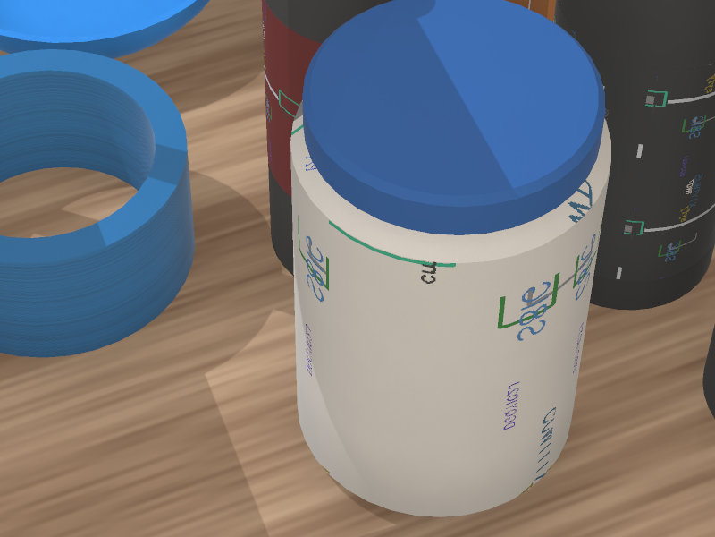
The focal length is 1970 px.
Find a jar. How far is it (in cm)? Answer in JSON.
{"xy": [444, 249], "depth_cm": 51.4}
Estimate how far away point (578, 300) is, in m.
0.56
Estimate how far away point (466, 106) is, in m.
0.52
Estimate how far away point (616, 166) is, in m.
0.62
